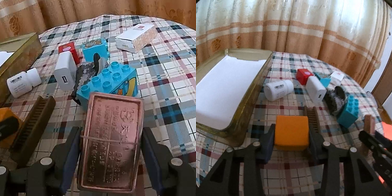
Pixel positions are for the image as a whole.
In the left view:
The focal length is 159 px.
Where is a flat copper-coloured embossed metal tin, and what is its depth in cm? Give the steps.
Position in the image: (111, 141)
Edge pixels: (80, 140), (140, 146)
Apparent size = √((140 − 80)² + (146 − 140)²) = 60 px
True size ≈ 4.2 cm
Depth = focal length × true size ÷ apparent size = 159 × 4.2 ÷ 60 = 11.1 cm
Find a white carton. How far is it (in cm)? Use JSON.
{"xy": [135, 37], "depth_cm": 26.0}
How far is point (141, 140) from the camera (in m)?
0.108
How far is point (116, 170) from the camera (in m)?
0.099
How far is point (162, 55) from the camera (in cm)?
24.3
